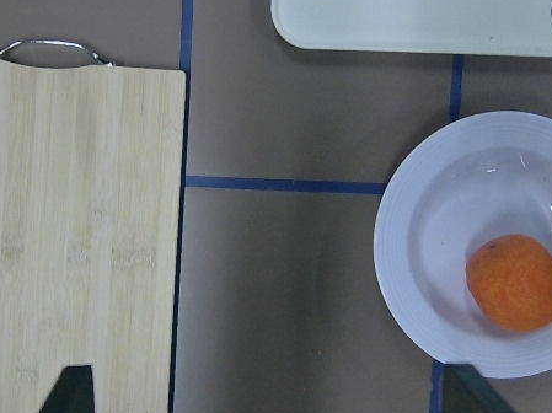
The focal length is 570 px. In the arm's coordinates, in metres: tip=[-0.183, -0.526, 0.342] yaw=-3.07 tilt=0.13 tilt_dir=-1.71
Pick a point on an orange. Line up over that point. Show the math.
Orange: at (516, 282)
Spot straight below the gripper: (226, 244)
Error right in the picture ≈ 0.231 m
Error up in the picture ≈ -0.031 m
Picture right, in the arm's axes = (cos(yaw), sin(yaw)) = (cos(-3.07), sin(-3.07)) = (-0.997, -0.072)
Picture up, in the arm's axes = (-sin(yaw), cos(yaw)) = (0.072, -0.997)
Move = error right * picture right + error up * picture up = 0.231 * (-0.997, -0.072) + (-0.031) * (0.072, -0.997) = (-0.233, 0.014) m
New position = tip + move = (-0.183, -0.526) + (-0.233, 0.014) = (-0.416, -0.512) m
Distance to move = sqrt((-0.233)^2 + 0.014^2) = 0.233 m
Lined up already (within 0.02 m)? 0.233 >= 0.02, so no
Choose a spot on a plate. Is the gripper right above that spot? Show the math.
Plate: at (500, 172)
Spot straight below the gripper: (226, 244)
Error right in the picture ≈ 0.239 m
Error up in the picture ≈ 0.057 m
Picture right, in the arm's axes = (cos(yaw), sin(yaw)) = (cos(-3.07), sin(-3.07)) = (-0.997, -0.072)
Picture up, in the arm's axes = (-sin(yaw), cos(yaw)) = (0.072, -0.997)
Move = error right * picture right + error up * picture up = 0.239 * (-0.997, -0.072) + 0.057 * (0.072, -0.997) = (-0.234, -0.074) m
New position = tip + move = (-0.183, -0.526) + (-0.234, -0.074) = (-0.417, -0.600) m
Distance to move = sqrt((-0.234)^2 + (-0.074)^2) = 0.245 m
Lined up (within 0.02 m)? 0.245 >= 0.02, so no
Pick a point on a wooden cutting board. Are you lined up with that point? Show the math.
Wooden cutting board: at (38, 181)
Spot straight below the gripper: (226, 244)
Error right in the picture ≈ -0.160 m
Error up in the picture ≈ 0.060 m
Picture right, in the arm's axes = (cos(yaw), sin(yaw)) = (cos(-3.07), sin(-3.07)) = (-0.997, -0.072)
Picture up, in the arm's axes = (-sin(yaw), cos(yaw)) = (0.072, -0.997)
Move = error right * picture right + error up * picture up = -0.160 * (-0.997, -0.072) + 0.060 * (0.072, -0.997) = (0.164, -0.048) m
New position = tip + move = (-0.183, -0.526) + (0.164, -0.048) = (-0.019, -0.574) m
Distance to move = sqrt(0.164^2 + (-0.048)^2) = 0.171 m
Lined up (within 0.02 m)? 0.171 >= 0.02, so no
